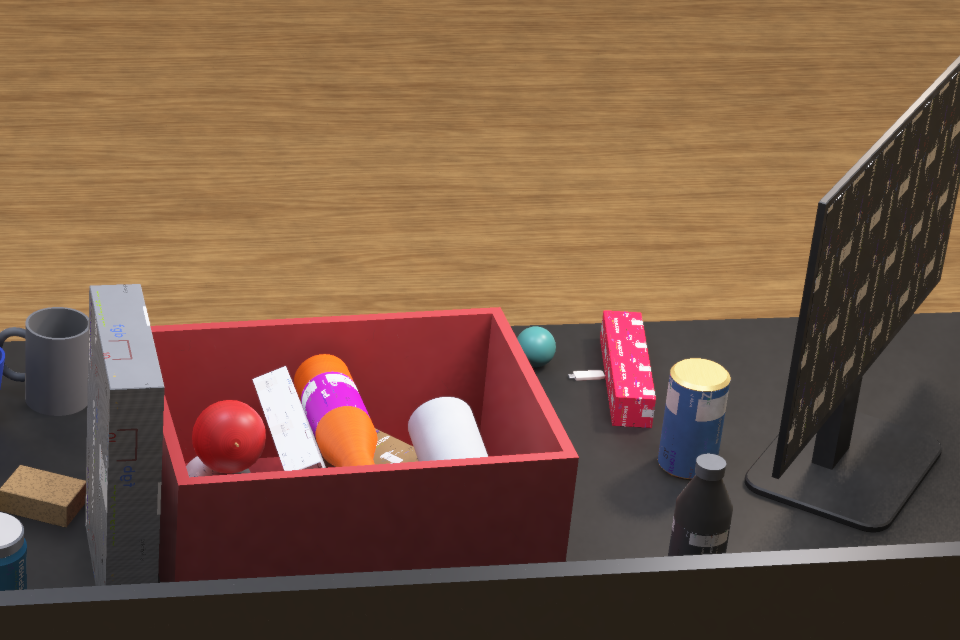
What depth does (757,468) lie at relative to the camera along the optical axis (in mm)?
2942

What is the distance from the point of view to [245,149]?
4.882 metres

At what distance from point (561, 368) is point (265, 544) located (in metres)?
0.628

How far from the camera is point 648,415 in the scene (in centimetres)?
300.5

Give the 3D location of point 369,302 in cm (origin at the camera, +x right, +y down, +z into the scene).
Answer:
(-18.5, -2.9, 443.0)

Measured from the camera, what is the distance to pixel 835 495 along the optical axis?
2.908m

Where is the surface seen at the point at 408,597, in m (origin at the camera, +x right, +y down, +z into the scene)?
(-0.058, 0.226, 2.162)

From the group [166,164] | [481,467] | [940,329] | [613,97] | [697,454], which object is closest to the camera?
[481,467]

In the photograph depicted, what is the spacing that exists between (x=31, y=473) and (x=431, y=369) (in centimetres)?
44.3

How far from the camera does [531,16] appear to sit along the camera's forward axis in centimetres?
553.5

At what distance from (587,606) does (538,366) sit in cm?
91.0

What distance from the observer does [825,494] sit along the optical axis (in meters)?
2.908

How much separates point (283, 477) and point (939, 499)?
798mm

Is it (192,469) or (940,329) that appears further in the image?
(940,329)

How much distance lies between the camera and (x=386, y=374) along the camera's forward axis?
287.1 centimetres

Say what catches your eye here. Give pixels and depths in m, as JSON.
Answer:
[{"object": "bottle", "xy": [335, 411], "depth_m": 2.705}, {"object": "box", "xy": [123, 438], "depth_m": 2.476}]

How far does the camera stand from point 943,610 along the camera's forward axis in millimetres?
2290

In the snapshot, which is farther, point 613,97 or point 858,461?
point 613,97
